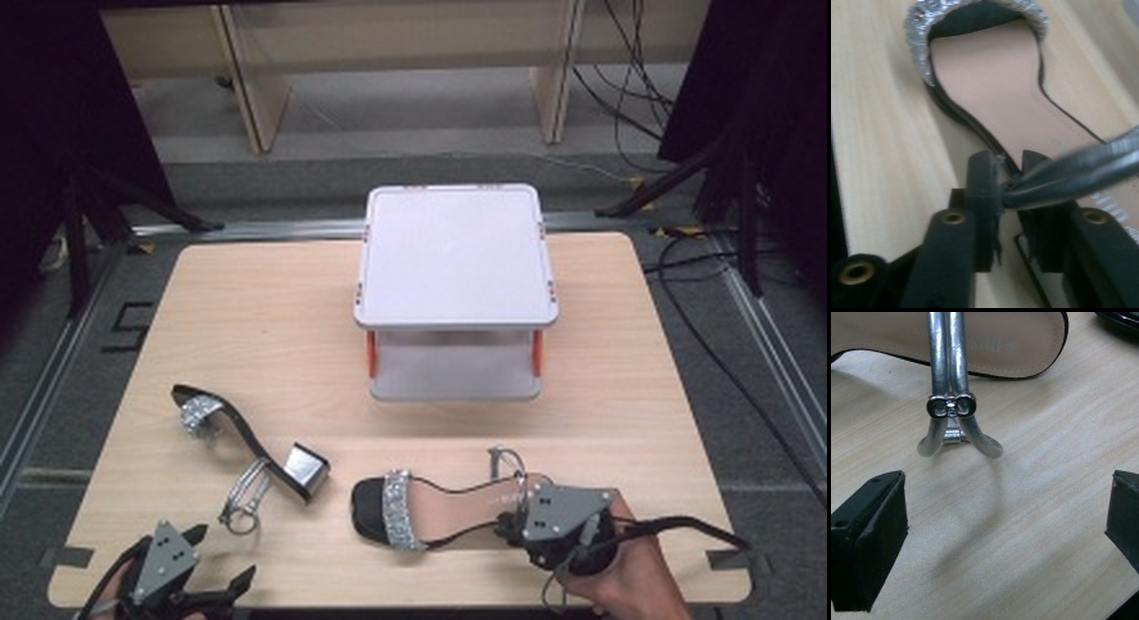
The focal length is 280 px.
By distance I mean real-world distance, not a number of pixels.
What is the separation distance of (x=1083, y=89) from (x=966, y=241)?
178mm

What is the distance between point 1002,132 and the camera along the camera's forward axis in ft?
0.55

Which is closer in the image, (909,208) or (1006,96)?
(909,208)

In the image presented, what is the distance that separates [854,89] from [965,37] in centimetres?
8.2

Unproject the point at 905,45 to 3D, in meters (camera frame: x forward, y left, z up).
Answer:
(0.198, 0.056, 0.078)

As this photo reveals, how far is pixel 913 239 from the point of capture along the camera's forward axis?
0.14 meters

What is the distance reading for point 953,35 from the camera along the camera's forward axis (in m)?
0.19

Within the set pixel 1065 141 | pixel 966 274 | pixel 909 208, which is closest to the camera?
pixel 966 274

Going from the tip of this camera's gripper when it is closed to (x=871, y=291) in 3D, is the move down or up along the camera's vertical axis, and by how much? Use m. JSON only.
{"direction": "down", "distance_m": 0.019}

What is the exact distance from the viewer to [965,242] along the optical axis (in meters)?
0.06

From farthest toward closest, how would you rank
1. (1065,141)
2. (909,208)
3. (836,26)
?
(836,26) → (1065,141) → (909,208)

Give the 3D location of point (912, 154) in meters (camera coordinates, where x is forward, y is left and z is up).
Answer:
(0.163, 0.042, 0.000)

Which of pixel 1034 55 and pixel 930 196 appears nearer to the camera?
pixel 930 196

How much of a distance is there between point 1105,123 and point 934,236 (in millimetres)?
169

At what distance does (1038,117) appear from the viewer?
0.18 m

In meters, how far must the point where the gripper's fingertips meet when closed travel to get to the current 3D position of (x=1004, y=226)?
0.05

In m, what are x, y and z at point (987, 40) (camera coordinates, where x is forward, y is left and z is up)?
(0.196, -0.001, 0.080)

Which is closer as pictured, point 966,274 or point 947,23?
point 966,274

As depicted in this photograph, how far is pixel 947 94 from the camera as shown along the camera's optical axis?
0.569 ft

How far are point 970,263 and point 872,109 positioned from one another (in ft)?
0.47

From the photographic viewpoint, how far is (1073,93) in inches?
8.05

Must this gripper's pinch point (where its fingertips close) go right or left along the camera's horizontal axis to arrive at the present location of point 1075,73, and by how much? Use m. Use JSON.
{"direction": "right", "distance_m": 0.062}

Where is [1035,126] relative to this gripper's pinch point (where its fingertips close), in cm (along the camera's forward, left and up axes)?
(6.3, -2.5, 2.4)

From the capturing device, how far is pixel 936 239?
0.06 m

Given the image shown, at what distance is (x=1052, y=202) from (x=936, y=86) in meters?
0.12

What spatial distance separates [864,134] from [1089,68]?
0.561 ft

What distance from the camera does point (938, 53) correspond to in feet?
0.60
